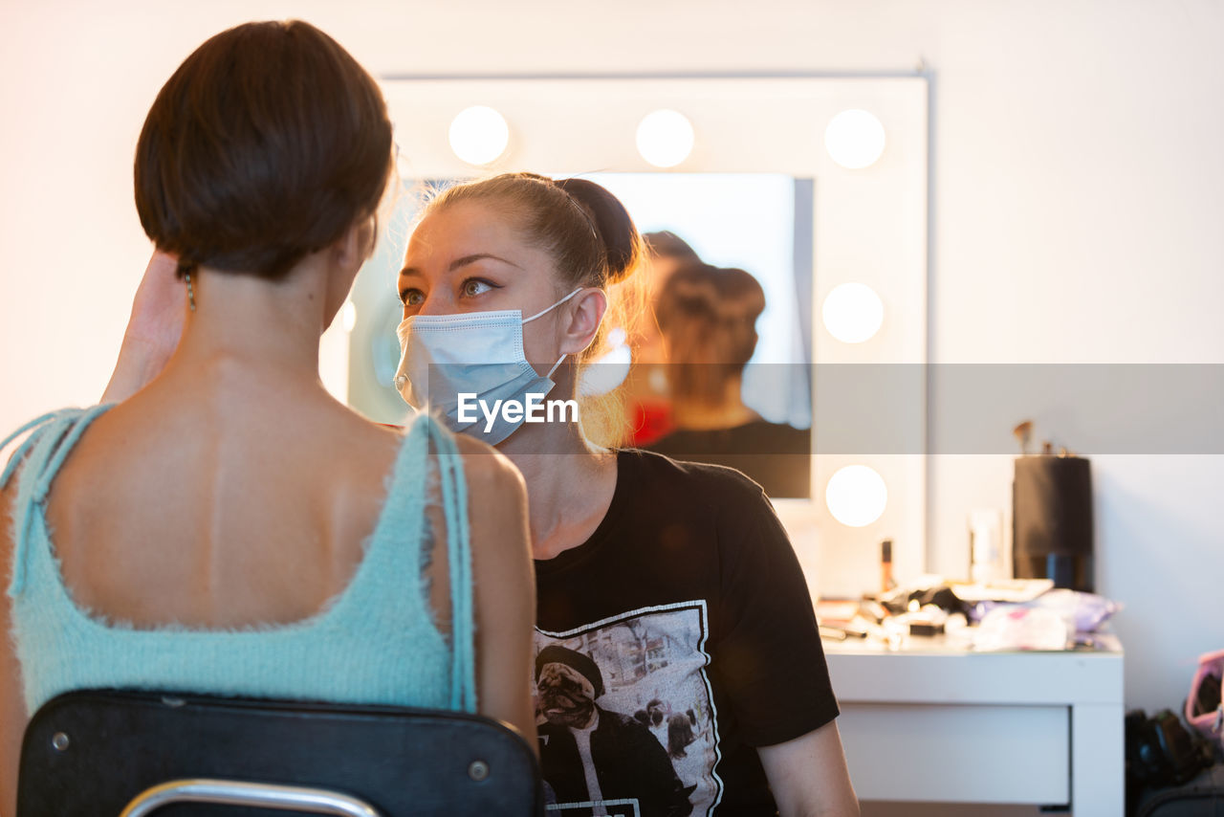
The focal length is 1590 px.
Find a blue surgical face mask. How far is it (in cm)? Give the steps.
Pixel: (469, 366)
Edges: (401, 362), (555, 371)
Span in pixels = sqrt((555 - 401)^2 + (371 - 362)^2) = 154 px
Real span ≈ 14.1 cm
Distance = focal length * real span / span in pixels = 1590 * 14.1 / 154 = 145.6 cm
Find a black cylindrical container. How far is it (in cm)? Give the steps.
Pixel: (1053, 520)
Edges: (1047, 454), (1059, 585)
Span in pixels = sqrt((1059 - 1047)^2 + (585 - 454)^2) = 132 px
Real span ≈ 16.5 cm
Distance = focal length * real span / span in pixels = 1590 * 16.5 / 132 = 198.8 cm
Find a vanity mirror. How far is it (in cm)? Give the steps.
Pixel: (746, 212)
Edges: (383, 79), (922, 374)
Span in pixels = sqrt((922 - 383)^2 + (374 - 79)^2) = 614 px
Real span ≈ 80.5 cm
Distance = focal length * real span / span in pixels = 1590 * 80.5 / 614 = 208.5 cm
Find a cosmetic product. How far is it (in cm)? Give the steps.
Pixel: (987, 547)
Edges: (984, 508), (989, 584)
Span in pixels = sqrt((989 - 984)^2 + (584 - 508)^2) = 76 px
Real span ≈ 9.5 cm
Distance = focal length * real span / span in pixels = 1590 * 9.5 / 76 = 198.8 cm
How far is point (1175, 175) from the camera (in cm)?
206.5
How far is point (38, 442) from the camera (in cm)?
104.7
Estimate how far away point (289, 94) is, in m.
1.015
